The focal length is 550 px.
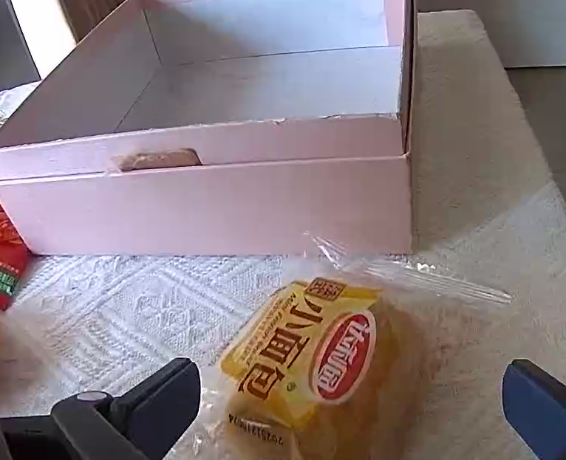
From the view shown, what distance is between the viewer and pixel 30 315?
0.250 m

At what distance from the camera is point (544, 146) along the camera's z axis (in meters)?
1.086

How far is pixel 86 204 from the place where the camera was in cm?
24.2

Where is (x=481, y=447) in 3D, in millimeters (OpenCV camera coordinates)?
(63, 70, 160)

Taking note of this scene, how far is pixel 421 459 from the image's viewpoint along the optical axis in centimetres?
16.2

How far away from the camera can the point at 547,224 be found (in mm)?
221

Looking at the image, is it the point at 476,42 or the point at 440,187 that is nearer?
the point at 440,187

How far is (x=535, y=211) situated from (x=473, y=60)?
0.490 feet

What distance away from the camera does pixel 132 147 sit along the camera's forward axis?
21.4 cm

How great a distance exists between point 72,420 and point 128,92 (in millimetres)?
316

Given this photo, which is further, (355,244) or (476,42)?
(476,42)

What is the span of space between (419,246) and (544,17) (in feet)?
4.067

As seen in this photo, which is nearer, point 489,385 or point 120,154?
point 489,385

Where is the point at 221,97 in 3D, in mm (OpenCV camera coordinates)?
(-41, -86, 354)

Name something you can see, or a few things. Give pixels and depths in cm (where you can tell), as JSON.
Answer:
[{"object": "pink box", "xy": [224, 189], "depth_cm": 21.9}, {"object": "bread bun", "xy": [335, 388]}]

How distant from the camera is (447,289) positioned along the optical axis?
210mm

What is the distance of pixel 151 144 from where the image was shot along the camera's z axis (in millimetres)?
212

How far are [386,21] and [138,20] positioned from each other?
0.176 m
